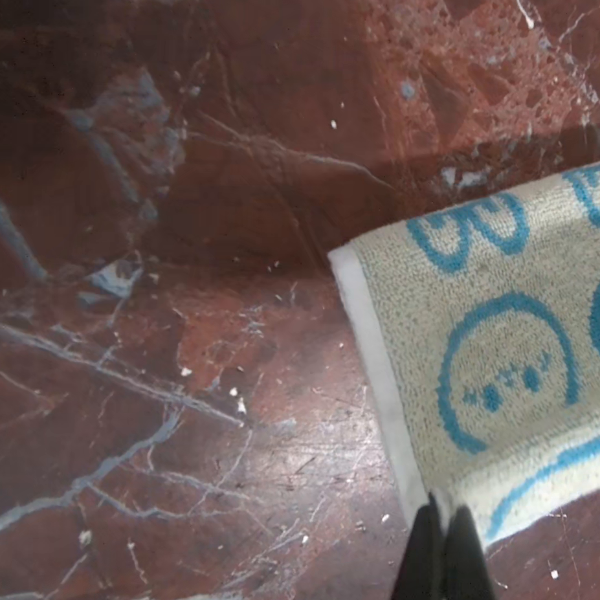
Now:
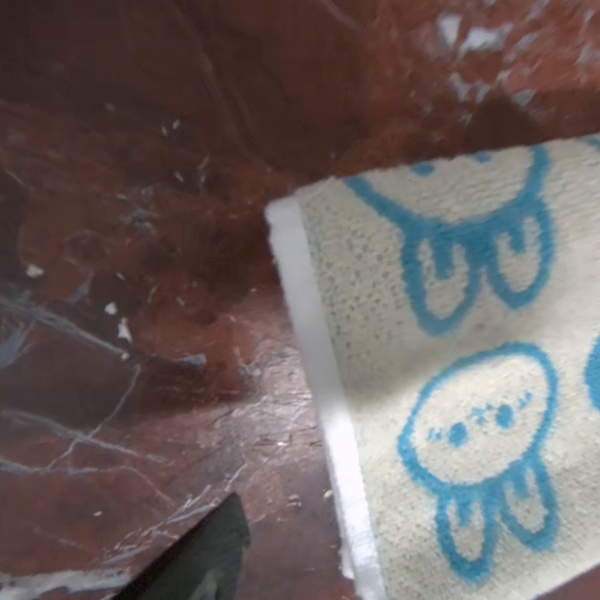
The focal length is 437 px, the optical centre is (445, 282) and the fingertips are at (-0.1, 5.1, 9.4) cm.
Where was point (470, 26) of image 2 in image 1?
[463, 172]
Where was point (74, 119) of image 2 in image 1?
[214, 269]
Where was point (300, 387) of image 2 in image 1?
[361, 435]
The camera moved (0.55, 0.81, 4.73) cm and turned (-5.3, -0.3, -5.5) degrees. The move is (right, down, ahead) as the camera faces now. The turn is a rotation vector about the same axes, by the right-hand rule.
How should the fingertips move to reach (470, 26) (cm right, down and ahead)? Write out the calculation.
Match in image 1: (463, 172)
Lens distortion: small
With the camera's turn undone = (463, 172) rotated by (5.3, 0.3, 5.5) degrees = (479, 130)
Disparity in y = 130 - 26 = 104 px
Pixels from centre = 130 - 282 = -152 px
Depth = (focal length * move down - pixels from centre * move ahead) / disparity = (437 * 0.81 - (-152) * 4.73) / 104 = (353.97 - (-718.96)) / 104 = 1072.93 / 104 = 10.3 cm
Right of the camera: about 0.6 cm
Down from the camera: about -5.6 cm
From the fingertips = (right, down, depth) - fingertips = (0.6, -5.6, 10.3) - (-0.1, 5.1, 9.4) = (0.7, -10.7, 0.9) cm
Between the fingers? no
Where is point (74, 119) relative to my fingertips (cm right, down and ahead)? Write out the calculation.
Match in image 1: (214, 269)
Lens distortion: small
With the camera's turn undone = (214, 269) rotated by (5.3, 0.3, 5.5) degrees = (219, 206)
Disparity in x = 219 - 74 = 145 px
Pixels from centre = 219 - 445 = -226 px
Depth = (focal length * move right - pixels from centre * move ahead) / disparity = (437 * 0.55 - (-226) * 4.73) / 145 = (240.35 - (-1068.98)) / 145 = 1309.33 / 145 = 9.0 cm
Right of the camera: about -7.7 cm
Down from the camera: about -3.2 cm
From the fingertips = (right, down, depth) - fingertips = (-7.7, -3.2, 9.0) - (-0.1, 5.1, 9.4) = (-7.6, -8.3, -0.4) cm
Between the fingers? no
